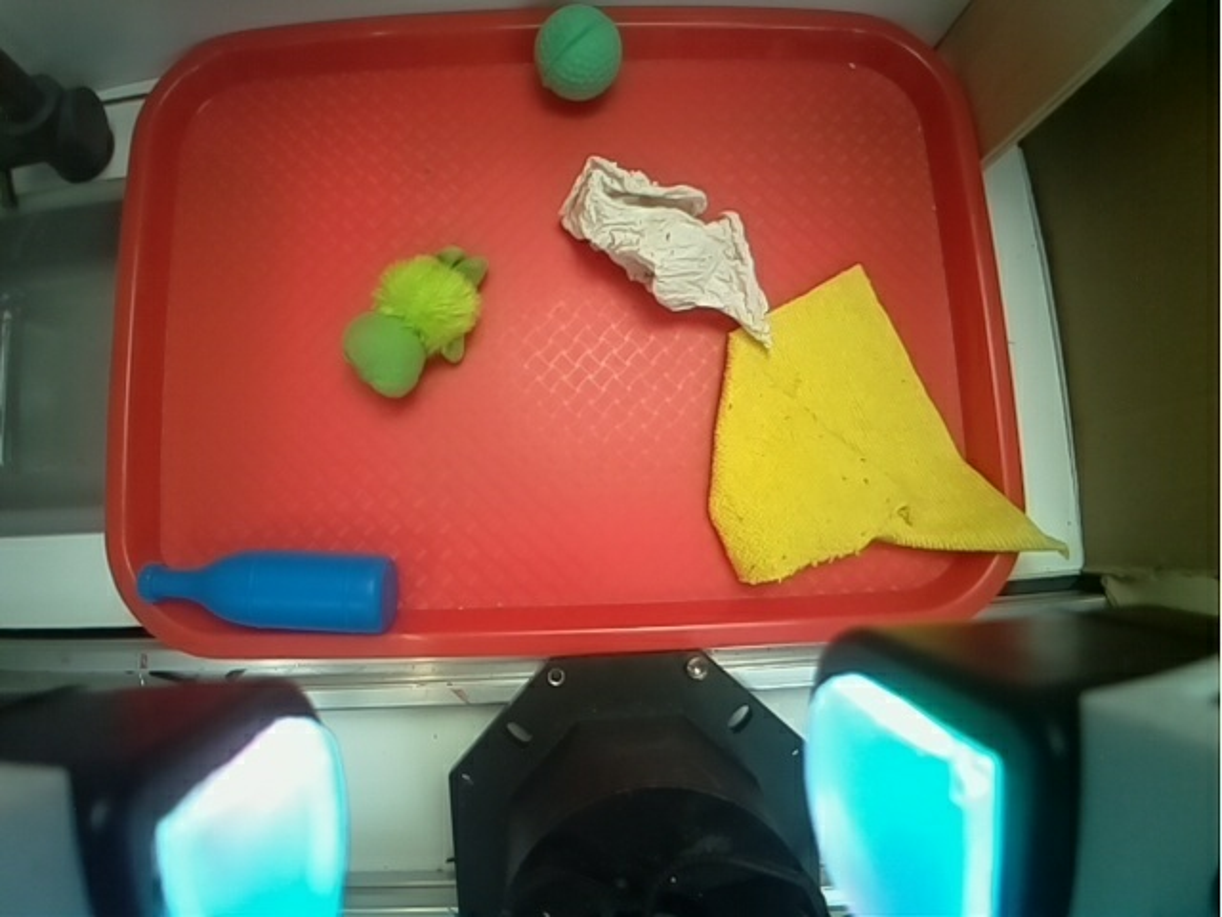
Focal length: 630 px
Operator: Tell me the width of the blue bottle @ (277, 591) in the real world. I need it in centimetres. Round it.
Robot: Probably around 3 centimetres.
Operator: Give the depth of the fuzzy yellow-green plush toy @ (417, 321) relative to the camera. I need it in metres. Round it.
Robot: About 0.27 metres from the camera.
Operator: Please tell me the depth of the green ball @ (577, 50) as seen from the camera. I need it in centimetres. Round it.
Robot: I'd estimate 28 centimetres.
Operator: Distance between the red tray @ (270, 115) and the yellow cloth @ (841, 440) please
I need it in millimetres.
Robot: Close to 326 millimetres.
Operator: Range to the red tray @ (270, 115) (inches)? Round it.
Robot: That's 12 inches.
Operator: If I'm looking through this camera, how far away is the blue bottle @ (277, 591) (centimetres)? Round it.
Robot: 26 centimetres or so.
